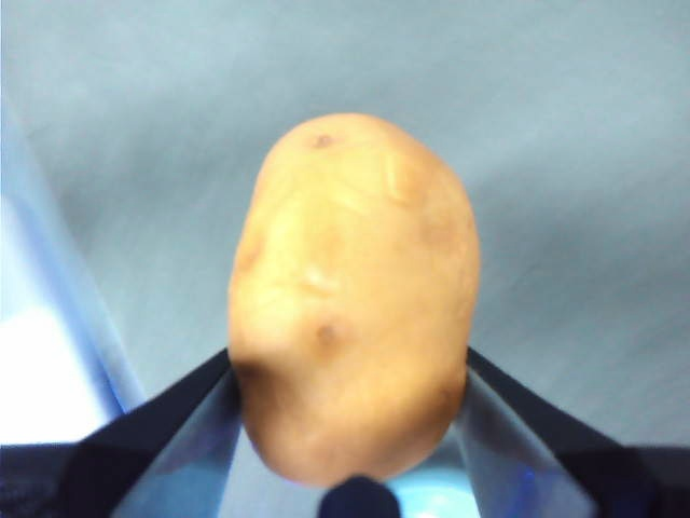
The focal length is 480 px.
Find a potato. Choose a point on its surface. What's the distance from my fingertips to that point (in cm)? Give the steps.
Where the fingertips would meet: at (353, 351), depth ~ 13.4 cm
Potato: at (356, 280), depth ~ 11.5 cm
Forward = object depth - fingertip depth = 11.5 - 13.4 = -1.9 cm
Right of the fingertips ~ 0.1 cm
Down from the fingertips ~ -2.1 cm
Straight-line distance = sqrt(forward**2 + right**2 + down**2) = sqrt((-1.9)**2 + 0.1**2 + (-2.1)**2) = 2.8 cm
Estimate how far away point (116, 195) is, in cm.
32.1
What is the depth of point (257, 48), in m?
0.325
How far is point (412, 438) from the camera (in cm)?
12.5
